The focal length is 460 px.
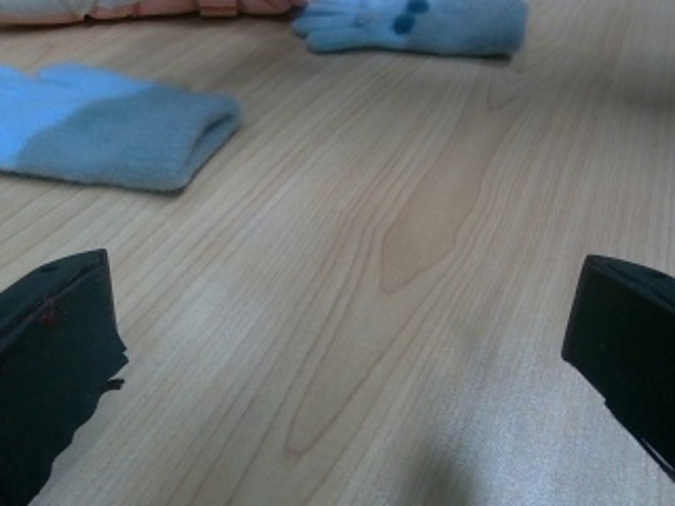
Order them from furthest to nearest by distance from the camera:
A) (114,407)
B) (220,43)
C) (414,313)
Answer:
(220,43) > (414,313) > (114,407)

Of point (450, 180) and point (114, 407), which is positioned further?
point (450, 180)

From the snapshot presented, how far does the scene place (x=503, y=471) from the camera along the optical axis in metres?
0.117

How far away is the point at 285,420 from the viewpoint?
0.118 meters

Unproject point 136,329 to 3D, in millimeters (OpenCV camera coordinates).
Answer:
(-59, 23, 130)

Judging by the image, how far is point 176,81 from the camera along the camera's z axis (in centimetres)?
22.2

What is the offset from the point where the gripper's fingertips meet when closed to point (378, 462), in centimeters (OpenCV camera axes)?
(1.0, 4.4, 0.0)

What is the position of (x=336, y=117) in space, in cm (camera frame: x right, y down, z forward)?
(-0.1, -6.4, 21.5)

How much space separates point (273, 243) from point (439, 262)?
0.058 metres

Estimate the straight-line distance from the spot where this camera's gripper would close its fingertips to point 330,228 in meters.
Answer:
0.054

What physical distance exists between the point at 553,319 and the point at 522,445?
0.148 ft

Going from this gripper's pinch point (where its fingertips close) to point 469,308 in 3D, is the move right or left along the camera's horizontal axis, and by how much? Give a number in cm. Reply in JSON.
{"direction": "right", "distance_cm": 4.2}

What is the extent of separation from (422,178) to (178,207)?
98 mm

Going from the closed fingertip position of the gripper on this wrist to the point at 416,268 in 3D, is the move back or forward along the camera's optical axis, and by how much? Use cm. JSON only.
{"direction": "forward", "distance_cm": 4.3}

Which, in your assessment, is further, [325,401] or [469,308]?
[469,308]

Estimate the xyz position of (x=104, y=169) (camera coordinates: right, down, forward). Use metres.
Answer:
(-0.087, -0.031, 0.163)

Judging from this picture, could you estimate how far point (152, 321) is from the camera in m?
0.132

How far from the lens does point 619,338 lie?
0.257ft

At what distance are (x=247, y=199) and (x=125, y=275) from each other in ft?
0.173

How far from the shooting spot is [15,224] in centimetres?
15.1

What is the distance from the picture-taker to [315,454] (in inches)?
4.46

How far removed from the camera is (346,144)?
0.660ft

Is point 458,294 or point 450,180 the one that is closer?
point 458,294

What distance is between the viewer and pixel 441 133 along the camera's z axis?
213 millimetres

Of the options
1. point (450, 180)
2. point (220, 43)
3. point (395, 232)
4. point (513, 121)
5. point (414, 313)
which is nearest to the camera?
point (414, 313)

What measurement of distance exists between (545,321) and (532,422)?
0.036 m
